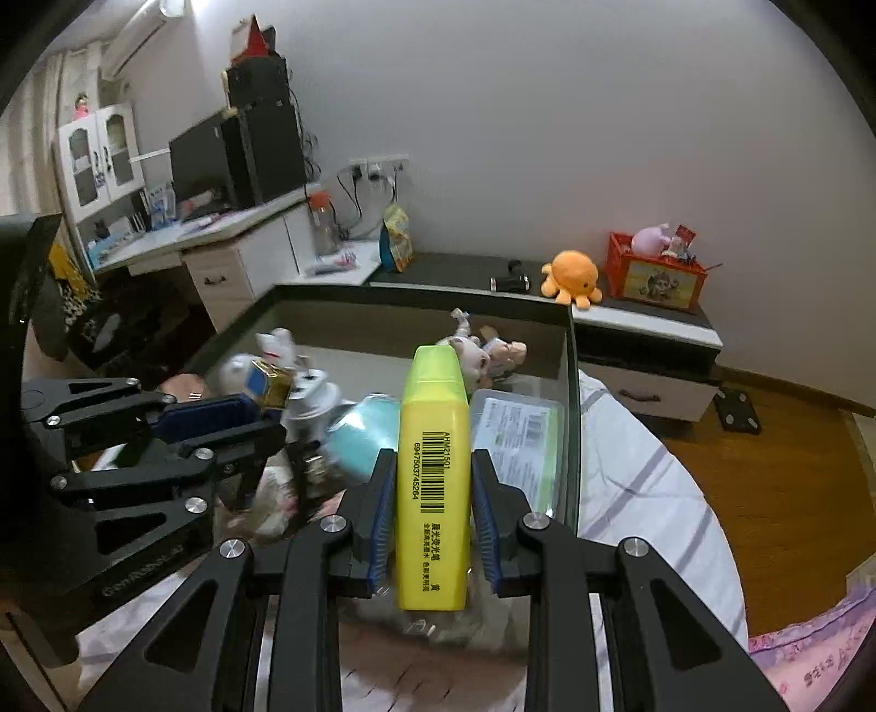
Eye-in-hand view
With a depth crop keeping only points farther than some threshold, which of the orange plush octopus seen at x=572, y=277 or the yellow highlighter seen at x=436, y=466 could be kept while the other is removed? the orange plush octopus
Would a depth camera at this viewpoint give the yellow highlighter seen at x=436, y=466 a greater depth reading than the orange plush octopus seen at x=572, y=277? no
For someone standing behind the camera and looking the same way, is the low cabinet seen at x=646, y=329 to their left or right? right
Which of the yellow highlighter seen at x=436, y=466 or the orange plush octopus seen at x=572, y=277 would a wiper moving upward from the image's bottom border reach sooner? the yellow highlighter
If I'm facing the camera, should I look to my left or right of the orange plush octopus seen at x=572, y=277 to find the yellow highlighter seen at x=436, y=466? right
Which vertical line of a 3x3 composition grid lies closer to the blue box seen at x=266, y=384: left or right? left
